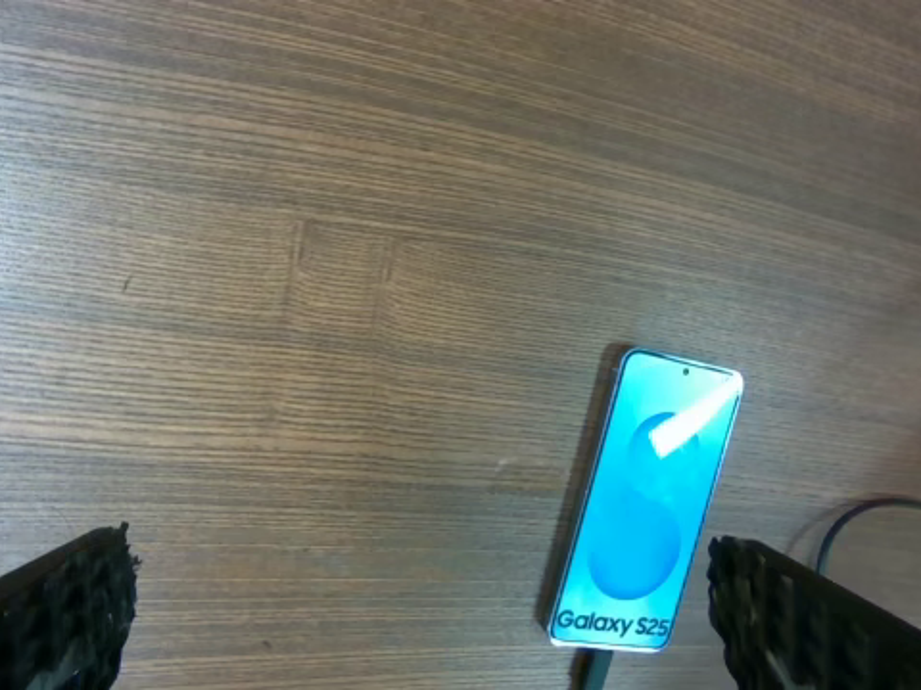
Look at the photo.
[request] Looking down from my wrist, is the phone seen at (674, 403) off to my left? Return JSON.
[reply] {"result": false}
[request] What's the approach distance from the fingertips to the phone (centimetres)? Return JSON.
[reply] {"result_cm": 18.3}
